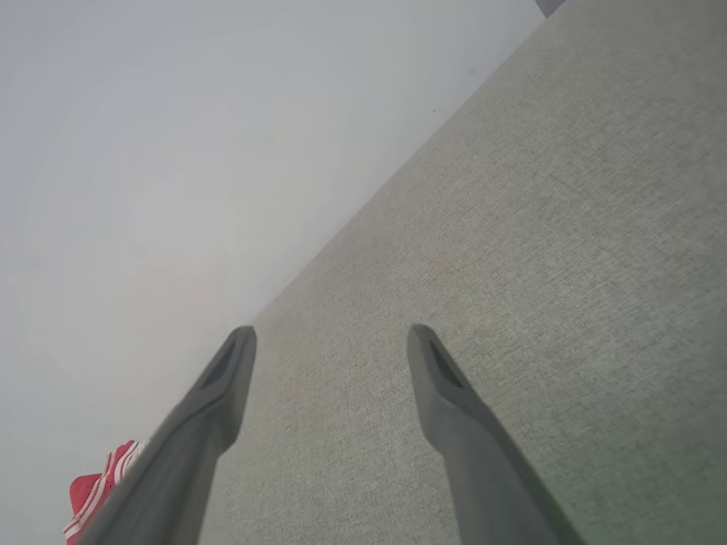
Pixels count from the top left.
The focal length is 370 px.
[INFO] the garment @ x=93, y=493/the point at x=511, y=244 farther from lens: The garment @ x=93, y=493
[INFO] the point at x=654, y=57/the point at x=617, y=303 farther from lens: The point at x=654, y=57
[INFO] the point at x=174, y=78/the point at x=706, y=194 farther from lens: The point at x=174, y=78
